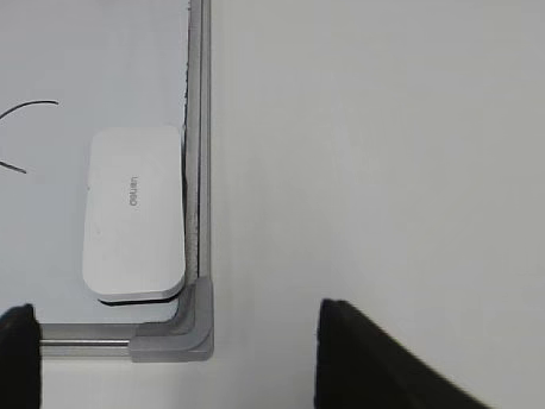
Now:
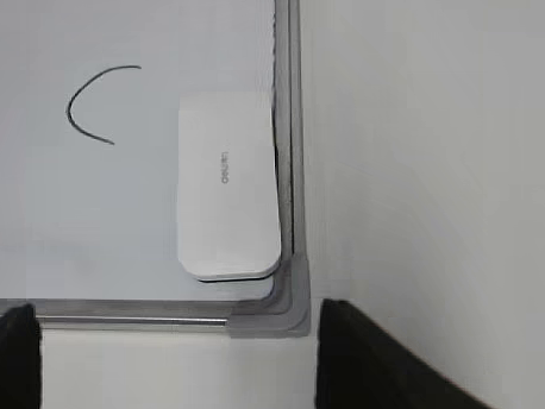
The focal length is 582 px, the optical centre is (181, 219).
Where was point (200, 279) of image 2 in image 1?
[104, 301]
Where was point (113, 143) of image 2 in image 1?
[25, 172]
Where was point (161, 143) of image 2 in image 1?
[73, 173]
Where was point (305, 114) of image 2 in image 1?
[213, 153]
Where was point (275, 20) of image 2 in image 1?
[188, 69]
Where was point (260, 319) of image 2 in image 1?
[162, 340]
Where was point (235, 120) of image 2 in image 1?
[145, 151]
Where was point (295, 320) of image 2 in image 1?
[198, 340]
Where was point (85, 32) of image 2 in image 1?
[4, 70]
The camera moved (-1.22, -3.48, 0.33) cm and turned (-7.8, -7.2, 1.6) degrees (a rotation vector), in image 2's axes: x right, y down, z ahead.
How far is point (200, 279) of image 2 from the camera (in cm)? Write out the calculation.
In image 1: (104, 301)
Lens distortion: small
Corrected for the turn = (104, 301) rotated by (7.8, 7.2, -1.6) degrees = (179, 222)
Disparity in y = 222 − 279 = -57 px
Pixels from centre = 222 − 219 = 3 px
Depth = (focal length × move down − pixels from centre × move ahead) / disparity = (582 × (-3.48) − 3 × 0.33) / (-57) = (-2025.36 − 0.99) / (-57) = -2026.35 / (-57) = 35.5 cm
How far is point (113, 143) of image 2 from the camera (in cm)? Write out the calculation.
In image 1: (25, 172)
Lens distortion: small
Corrected for the turn = (25, 172) rotated by (7.8, 7.2, -1.6) degrees = (97, 96)
Disparity in y = 96 − 143 = -47 px
Pixels from centre = 96 − 219 = -123 px
Depth = (focal length × move down − pixels from centre × move ahead) / disparity = (582 × (-3.48) − (-123) × 0.33) / (-47) = (-2025.36 − (-40.59)) / (-47) = -1984.77 / (-47) = 42.2 cm
